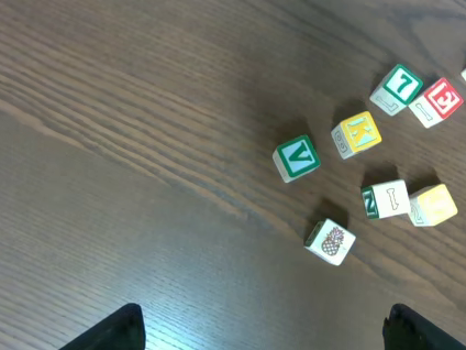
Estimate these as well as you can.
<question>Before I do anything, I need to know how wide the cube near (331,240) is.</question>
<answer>3.5 cm</answer>
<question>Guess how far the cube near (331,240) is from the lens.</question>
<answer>30.4 cm</answer>
